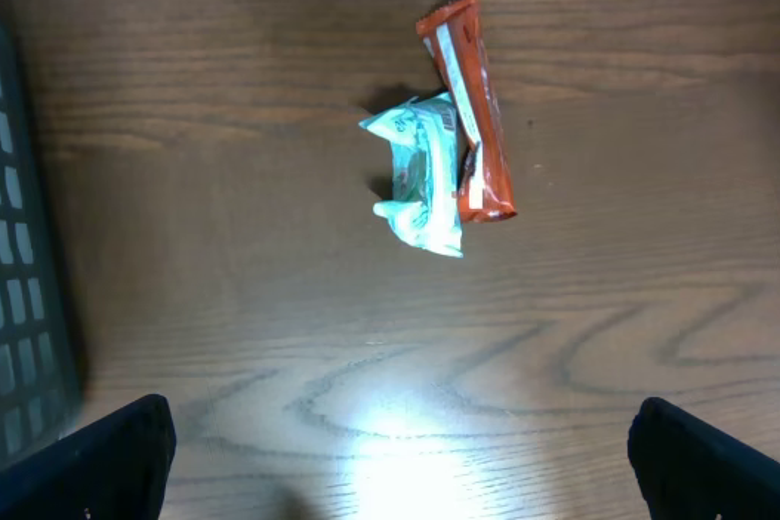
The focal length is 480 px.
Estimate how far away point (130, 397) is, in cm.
36.3
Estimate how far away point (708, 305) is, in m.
0.406
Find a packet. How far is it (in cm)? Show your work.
Pixel: (416, 125)
Opposite edges: (407, 102), (416, 245)
Size in the image = √((416 − 407)² + (245 − 102)²) = 143 px
Actual size ≈ 10.3 cm
Distance from the camera = focal length × actual size / size in the image = 480 × 10.3 / 143 = 34.6 cm
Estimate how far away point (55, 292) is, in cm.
34.9
